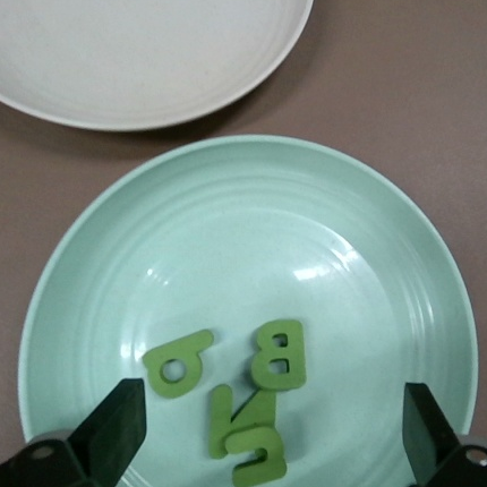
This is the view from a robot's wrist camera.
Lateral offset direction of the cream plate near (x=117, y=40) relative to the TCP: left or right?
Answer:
The cream plate near (x=117, y=40)? left.
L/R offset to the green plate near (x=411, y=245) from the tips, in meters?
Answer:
Just about 0.064 meters right.
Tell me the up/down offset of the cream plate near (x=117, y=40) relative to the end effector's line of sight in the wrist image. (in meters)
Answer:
Nudge it 0.160 meters up.
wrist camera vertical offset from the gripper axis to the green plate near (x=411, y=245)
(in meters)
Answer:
0.054 meters up in the wrist view.
